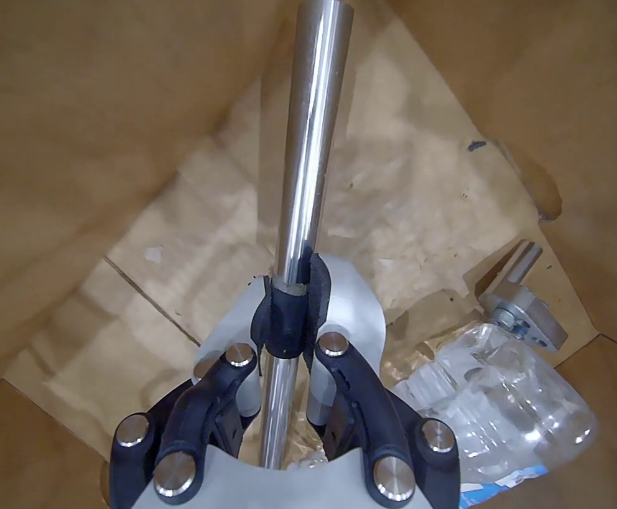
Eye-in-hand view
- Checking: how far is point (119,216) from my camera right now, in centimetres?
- about 13.5 cm
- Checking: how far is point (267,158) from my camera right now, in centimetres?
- about 14.2 cm
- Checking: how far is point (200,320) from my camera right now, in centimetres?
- about 15.9 cm
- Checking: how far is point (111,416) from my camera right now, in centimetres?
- about 17.3 cm
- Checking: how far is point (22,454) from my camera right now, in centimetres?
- about 15.1 cm
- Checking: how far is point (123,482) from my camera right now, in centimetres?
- about 6.1 cm
